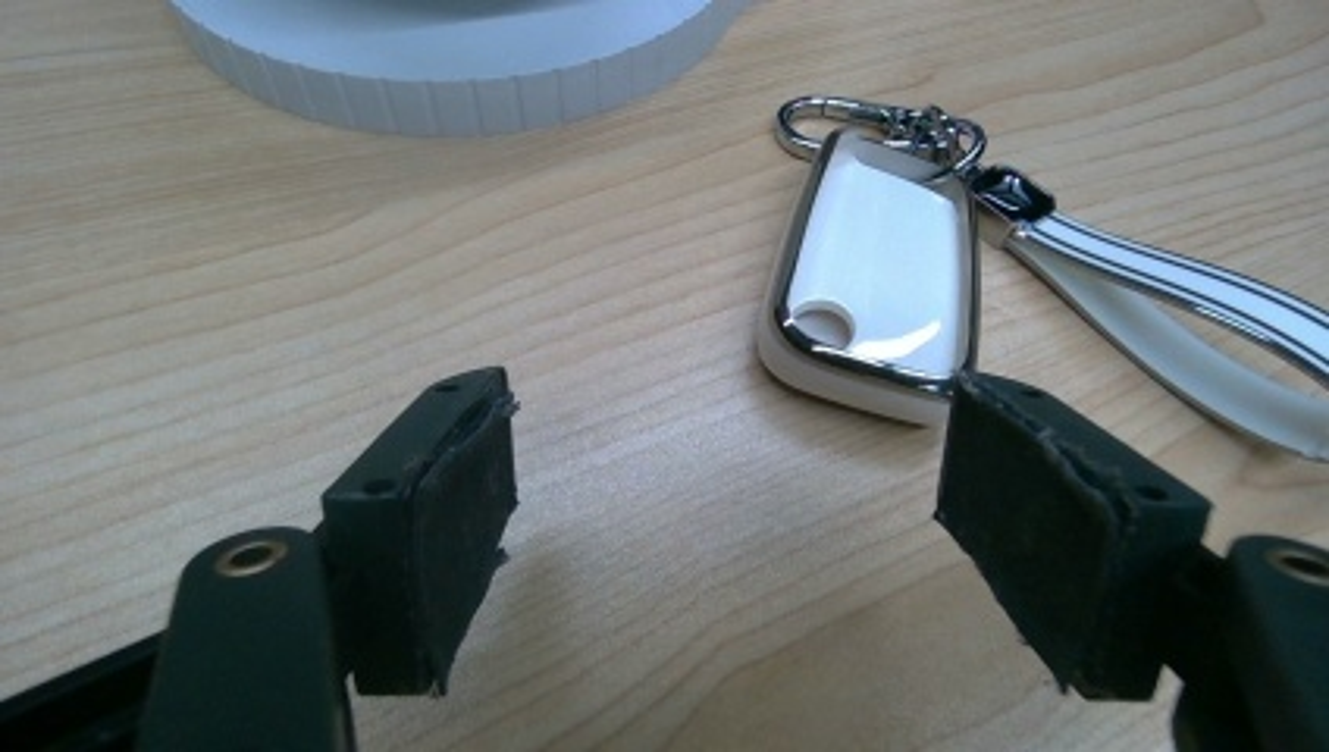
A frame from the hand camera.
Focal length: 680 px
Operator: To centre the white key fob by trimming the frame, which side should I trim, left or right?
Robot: Left.
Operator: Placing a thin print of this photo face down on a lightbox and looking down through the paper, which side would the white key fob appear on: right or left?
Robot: Left.
